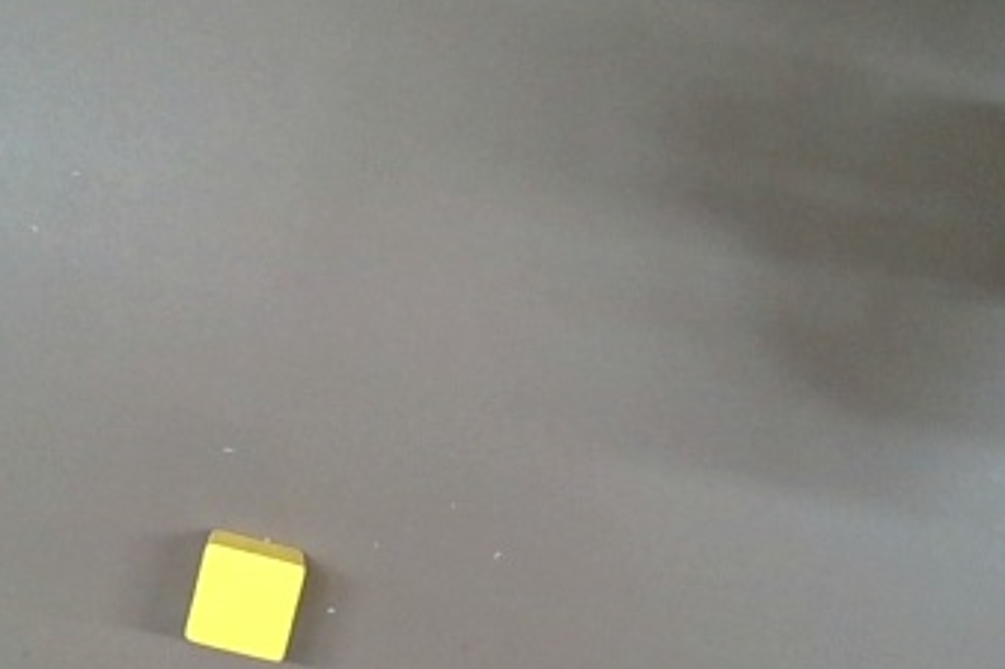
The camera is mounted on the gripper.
What's the minimum gripper opening that fits around the block?
a) 0.031 metres
b) 0.019 metres
c) 0.049 metres
d) 0.079 metres
-> c
